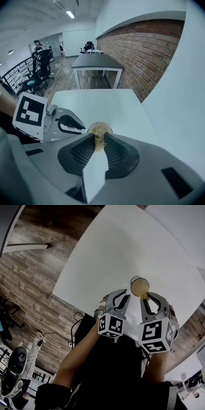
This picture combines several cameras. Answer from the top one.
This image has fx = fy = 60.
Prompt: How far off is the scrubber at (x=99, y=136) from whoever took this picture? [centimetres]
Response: 10.2 centimetres

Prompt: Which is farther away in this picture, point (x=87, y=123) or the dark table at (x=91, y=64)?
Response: The dark table at (x=91, y=64)

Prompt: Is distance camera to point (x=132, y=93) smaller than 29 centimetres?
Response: No

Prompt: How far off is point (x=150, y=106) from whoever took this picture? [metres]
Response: 0.314 metres

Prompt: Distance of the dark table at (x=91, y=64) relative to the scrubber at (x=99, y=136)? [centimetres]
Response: 91.4 centimetres

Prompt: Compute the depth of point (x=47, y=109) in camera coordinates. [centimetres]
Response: 11.2 centimetres

